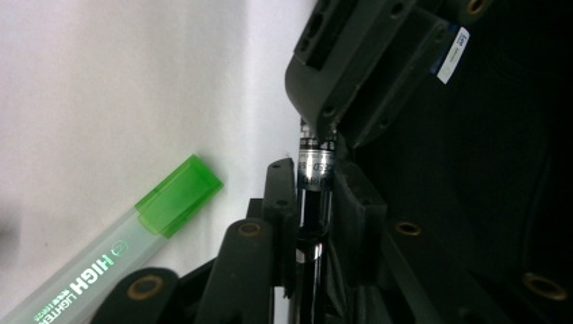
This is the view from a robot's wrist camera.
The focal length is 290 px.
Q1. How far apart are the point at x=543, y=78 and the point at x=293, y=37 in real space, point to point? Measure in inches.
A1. around 8 inches

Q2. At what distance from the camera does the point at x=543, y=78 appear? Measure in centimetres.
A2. around 23 centimetres

